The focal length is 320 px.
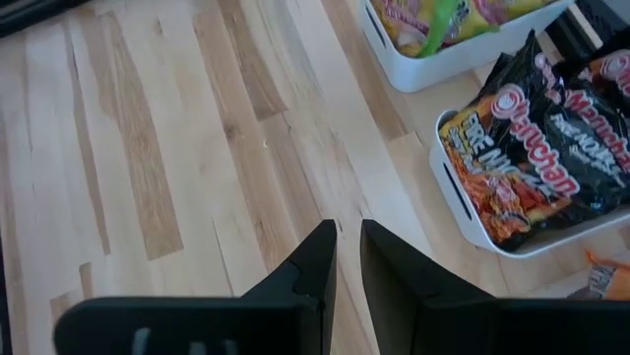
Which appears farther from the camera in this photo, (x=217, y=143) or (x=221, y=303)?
(x=217, y=143)

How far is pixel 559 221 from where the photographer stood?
240 mm

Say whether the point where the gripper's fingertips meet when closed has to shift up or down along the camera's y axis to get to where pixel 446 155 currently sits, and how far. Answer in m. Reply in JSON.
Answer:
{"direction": "up", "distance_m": 0.040}

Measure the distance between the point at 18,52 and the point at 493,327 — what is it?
0.68 metres

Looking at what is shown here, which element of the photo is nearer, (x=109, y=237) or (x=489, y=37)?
(x=489, y=37)

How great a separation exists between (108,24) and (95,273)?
0.36 meters

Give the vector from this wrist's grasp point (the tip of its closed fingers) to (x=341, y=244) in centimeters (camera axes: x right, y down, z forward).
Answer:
(1.2, 5.2, 24.7)

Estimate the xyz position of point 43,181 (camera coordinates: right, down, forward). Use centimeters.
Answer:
(-36.8, 0.2, 42.3)

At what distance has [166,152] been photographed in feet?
1.34

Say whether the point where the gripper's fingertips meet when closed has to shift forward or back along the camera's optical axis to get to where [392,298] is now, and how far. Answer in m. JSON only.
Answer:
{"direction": "back", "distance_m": 0.036}

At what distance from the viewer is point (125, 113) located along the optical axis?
43.1 cm

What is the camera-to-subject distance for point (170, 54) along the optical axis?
0.44 meters

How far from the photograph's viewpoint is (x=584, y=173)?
204 mm

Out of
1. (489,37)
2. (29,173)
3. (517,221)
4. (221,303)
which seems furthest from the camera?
(29,173)

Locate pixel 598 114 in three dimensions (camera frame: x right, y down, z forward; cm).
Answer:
(23.1, -5.4, 26.4)

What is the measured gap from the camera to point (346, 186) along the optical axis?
14.57 inches

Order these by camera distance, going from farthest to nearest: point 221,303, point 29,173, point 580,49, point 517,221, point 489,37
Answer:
1. point 29,173
2. point 580,49
3. point 489,37
4. point 517,221
5. point 221,303

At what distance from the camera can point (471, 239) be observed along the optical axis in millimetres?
329

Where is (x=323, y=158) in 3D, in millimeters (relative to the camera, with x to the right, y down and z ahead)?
(3, -26, 381)

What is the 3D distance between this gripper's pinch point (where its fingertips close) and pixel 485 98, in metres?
0.21

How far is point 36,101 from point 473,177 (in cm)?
57.6

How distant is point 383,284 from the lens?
8.0cm

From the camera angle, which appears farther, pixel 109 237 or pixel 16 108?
pixel 16 108

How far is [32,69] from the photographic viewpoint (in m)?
0.47

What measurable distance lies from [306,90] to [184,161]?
0.582 ft

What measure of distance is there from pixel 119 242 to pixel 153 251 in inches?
1.87

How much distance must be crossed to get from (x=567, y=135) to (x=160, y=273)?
1.352ft
